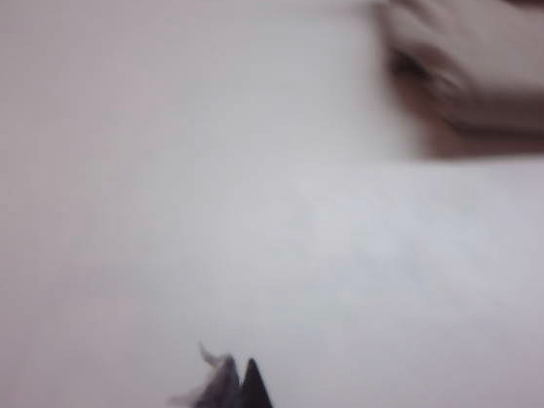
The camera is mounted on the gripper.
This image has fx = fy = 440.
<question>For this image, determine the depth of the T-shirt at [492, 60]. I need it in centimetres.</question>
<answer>The depth of the T-shirt at [492, 60] is 29.7 centimetres.</answer>
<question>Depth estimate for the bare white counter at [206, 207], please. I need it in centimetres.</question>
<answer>In this image, the depth of the bare white counter at [206, 207] is roughly 26.2 centimetres.</answer>
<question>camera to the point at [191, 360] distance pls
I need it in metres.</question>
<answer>The camera sees the point at [191, 360] at a depth of 0.208 metres.</answer>
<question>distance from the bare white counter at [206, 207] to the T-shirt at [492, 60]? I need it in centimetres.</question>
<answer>In the real scene, the bare white counter at [206, 207] and the T-shirt at [492, 60] are separated by 21.6 centimetres, point to point.</answer>
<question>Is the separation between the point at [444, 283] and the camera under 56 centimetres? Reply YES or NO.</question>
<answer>YES</answer>
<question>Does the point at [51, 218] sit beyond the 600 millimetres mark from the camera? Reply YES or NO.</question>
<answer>NO</answer>
